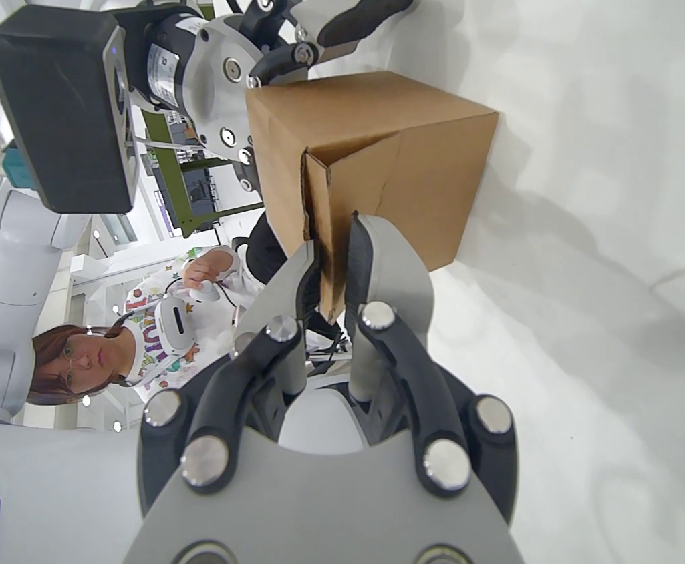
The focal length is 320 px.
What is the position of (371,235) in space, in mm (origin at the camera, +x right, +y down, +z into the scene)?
(9, -15, 103)

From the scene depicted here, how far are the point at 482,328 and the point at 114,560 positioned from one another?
1.400 feet

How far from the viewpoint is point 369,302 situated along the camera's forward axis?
9.7 cm

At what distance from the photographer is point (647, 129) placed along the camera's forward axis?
0.078 meters

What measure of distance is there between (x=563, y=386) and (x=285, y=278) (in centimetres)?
13.0

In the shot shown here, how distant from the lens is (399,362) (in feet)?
0.258

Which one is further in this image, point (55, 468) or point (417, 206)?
point (55, 468)

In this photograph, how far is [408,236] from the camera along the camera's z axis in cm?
14.3

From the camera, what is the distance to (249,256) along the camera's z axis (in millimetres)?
817

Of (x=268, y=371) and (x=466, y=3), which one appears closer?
(x=268, y=371)

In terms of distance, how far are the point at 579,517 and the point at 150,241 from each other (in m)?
6.692

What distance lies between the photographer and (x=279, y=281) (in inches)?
4.22

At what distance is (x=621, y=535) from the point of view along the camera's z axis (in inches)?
5.42

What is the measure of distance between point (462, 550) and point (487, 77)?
0.143 meters

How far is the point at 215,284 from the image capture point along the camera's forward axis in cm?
90.8

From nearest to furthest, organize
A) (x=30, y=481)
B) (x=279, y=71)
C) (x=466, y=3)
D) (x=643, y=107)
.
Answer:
(x=643, y=107), (x=466, y=3), (x=279, y=71), (x=30, y=481)

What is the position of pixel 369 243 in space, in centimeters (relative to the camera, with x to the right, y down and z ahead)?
(0.8, -1.2, 10.3)

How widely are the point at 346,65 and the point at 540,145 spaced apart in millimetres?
147

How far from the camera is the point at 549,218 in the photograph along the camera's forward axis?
0.382 feet

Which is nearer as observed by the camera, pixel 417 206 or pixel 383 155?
pixel 383 155

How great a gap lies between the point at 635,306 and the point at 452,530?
9.7 cm

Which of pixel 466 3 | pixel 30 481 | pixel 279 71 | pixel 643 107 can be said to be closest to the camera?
pixel 643 107

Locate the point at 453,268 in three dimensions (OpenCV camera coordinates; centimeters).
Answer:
(6.1, -0.7, 17.9)
